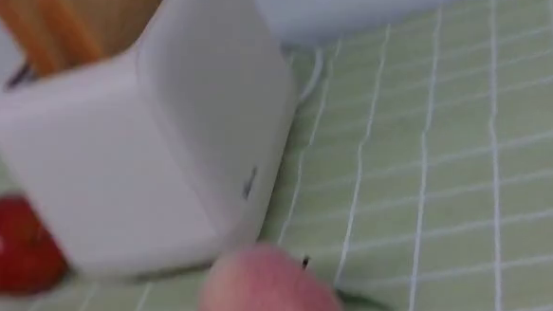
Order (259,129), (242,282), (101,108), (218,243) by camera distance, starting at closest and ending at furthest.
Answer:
(242,282), (101,108), (218,243), (259,129)

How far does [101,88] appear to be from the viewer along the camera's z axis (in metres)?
0.484

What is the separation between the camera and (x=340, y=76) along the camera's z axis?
2.441 ft

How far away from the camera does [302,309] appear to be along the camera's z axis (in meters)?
0.424

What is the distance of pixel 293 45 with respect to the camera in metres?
0.833

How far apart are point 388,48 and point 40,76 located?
33.3 centimetres

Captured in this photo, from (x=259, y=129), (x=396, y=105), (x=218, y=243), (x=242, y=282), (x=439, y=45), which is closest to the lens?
(x=242, y=282)

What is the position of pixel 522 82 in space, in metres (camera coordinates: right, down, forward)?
(0.176, -0.053, 0.619)

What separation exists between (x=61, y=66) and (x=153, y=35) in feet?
0.188

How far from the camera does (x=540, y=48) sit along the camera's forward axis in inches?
25.51

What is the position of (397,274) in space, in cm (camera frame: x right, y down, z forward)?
(7.1, 7.0, 49.8)

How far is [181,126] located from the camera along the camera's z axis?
19.56 inches

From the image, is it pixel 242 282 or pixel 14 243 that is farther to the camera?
pixel 14 243

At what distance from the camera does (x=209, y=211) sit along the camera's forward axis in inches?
20.46

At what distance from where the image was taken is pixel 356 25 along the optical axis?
0.817 metres

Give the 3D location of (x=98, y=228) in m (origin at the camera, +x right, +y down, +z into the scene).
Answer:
(-0.113, 0.046, 0.544)

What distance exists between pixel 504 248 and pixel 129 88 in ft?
0.748

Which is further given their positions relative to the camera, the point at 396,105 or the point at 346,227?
the point at 396,105

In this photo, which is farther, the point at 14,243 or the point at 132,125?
the point at 14,243

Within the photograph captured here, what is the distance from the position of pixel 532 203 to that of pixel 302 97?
10.81 inches

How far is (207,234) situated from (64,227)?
95mm

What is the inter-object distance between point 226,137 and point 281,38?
323 mm

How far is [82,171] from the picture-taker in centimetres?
51.7
